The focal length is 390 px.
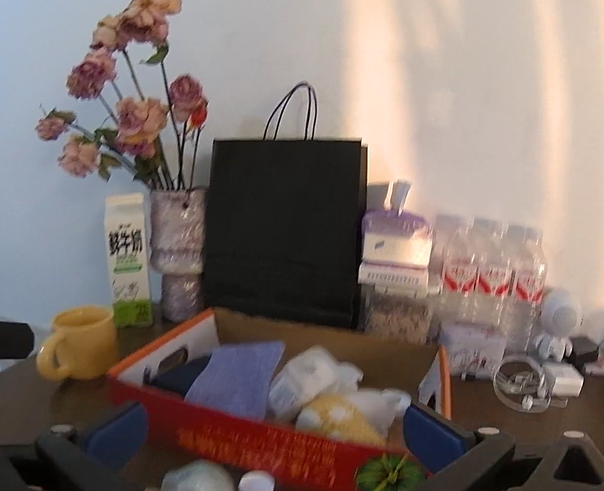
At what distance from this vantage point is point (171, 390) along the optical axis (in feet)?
1.280

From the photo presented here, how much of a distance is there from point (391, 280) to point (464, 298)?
16.7 cm

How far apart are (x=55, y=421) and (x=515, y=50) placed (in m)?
0.896

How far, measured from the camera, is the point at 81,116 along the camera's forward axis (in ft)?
2.713

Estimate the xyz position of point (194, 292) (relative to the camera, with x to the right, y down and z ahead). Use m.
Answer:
(-0.195, 0.082, 0.693)

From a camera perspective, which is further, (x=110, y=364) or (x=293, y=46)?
(x=293, y=46)

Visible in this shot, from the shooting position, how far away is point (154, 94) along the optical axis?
75.7 centimetres

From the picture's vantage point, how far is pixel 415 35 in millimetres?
616

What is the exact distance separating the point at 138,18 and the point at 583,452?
55.4 centimetres

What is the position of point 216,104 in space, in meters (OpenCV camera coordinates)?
(-0.161, -0.282, 0.730)

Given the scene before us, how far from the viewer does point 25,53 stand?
2.840 ft

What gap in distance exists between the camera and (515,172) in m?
0.606

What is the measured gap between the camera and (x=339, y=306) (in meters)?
0.601

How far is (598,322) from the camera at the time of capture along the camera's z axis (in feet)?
1.923

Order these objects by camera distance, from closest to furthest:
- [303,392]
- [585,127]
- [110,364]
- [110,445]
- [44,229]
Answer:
[110,445]
[303,392]
[110,364]
[585,127]
[44,229]

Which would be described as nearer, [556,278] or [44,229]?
[556,278]

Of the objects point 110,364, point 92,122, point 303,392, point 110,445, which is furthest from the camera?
point 92,122

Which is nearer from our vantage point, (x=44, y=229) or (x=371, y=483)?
(x=371, y=483)

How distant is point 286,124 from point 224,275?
11.60 inches

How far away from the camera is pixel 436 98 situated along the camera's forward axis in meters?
0.625

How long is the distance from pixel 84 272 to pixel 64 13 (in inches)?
29.43

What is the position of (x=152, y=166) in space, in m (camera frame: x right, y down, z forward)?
(-0.258, -0.146, 0.653)

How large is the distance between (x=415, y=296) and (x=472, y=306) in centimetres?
12.5
